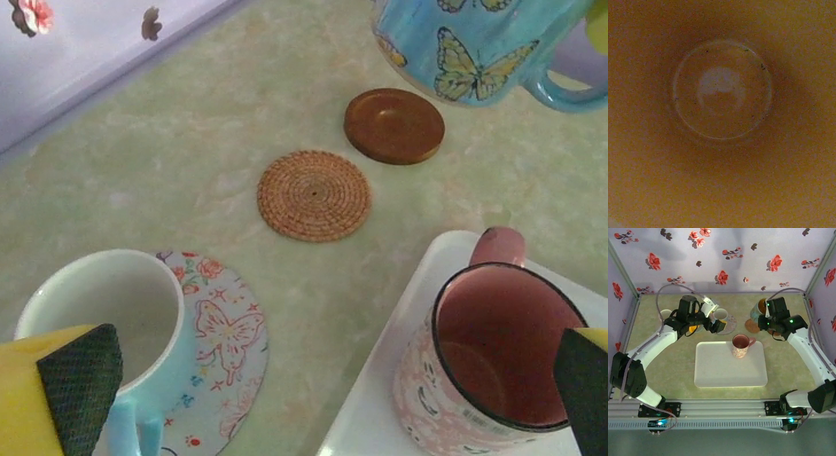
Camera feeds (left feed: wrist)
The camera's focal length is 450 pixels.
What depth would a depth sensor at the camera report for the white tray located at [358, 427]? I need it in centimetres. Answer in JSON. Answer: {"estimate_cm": 30.3}
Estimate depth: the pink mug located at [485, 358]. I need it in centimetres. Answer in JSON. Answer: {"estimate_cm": 32.3}
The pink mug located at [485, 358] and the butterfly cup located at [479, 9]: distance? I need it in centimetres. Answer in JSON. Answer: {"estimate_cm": 24.9}
